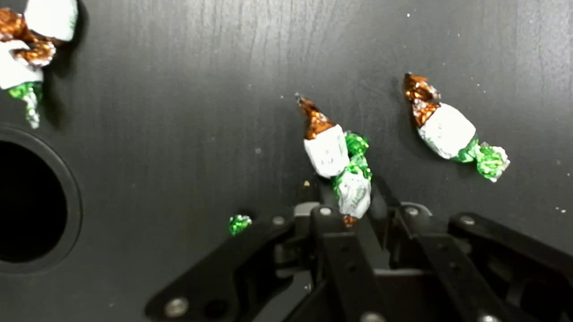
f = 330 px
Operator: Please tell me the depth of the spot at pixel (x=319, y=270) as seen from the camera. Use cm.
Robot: 10.5 centimetres
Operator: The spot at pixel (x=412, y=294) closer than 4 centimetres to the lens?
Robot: No
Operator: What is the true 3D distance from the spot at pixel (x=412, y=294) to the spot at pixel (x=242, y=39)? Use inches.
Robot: 5.4 inches
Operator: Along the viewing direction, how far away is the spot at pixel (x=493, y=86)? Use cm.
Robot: 16.2 centimetres
